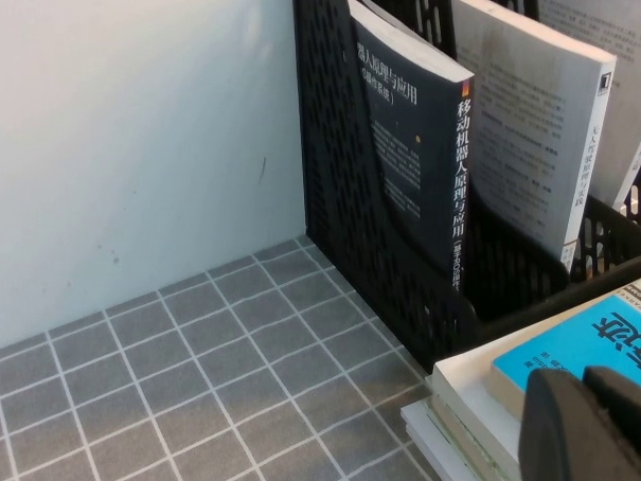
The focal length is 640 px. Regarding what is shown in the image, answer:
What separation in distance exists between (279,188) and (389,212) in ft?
0.554

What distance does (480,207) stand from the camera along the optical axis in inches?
20.24

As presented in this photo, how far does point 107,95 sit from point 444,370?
316mm

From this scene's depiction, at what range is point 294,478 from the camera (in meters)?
0.458

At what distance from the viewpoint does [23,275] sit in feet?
1.741

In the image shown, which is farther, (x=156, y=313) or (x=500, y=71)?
(x=156, y=313)

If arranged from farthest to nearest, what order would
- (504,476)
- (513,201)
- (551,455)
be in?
(513,201), (504,476), (551,455)

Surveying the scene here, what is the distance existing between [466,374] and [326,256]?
0.260 metres

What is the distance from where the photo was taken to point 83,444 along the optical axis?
0.485 metres

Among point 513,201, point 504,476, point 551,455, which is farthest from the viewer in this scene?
point 513,201

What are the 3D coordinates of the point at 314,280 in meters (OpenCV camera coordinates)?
(-0.006, 0.039, 0.630)

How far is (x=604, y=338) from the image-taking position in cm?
40.5

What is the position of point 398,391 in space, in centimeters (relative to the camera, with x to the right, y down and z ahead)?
(6.4, 12.3, 51.7)

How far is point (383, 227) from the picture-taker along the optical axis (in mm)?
494

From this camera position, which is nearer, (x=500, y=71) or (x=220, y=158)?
(x=500, y=71)

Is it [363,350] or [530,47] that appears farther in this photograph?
[363,350]

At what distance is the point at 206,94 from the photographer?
0.526 meters

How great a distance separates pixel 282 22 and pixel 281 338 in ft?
0.878

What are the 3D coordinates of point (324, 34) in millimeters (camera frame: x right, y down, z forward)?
(3, -148, 464)

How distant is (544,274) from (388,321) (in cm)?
14.4

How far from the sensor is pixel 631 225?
1.671 feet

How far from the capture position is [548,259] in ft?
1.536

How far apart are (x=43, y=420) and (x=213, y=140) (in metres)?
0.264
